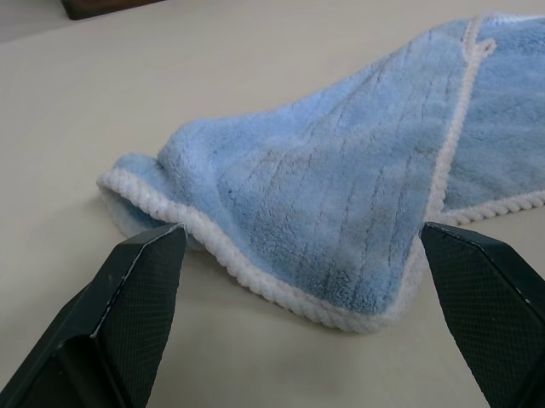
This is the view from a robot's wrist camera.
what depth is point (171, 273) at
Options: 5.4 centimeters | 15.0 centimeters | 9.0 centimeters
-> 9.0 centimeters
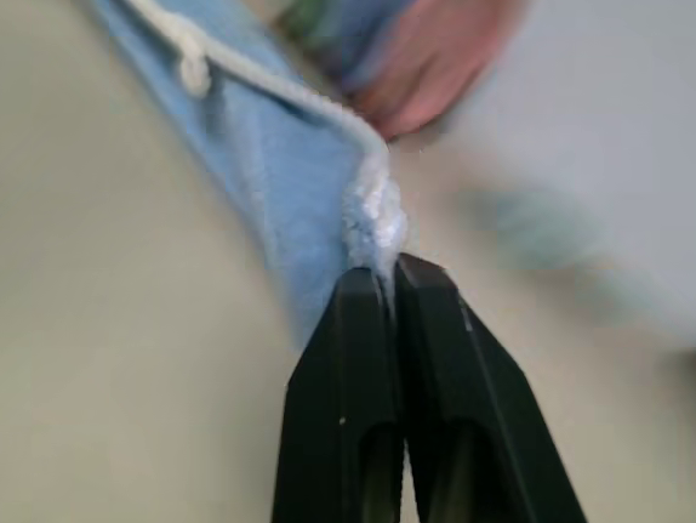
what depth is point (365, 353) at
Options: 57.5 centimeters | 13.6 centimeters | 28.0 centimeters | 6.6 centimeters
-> 6.6 centimeters
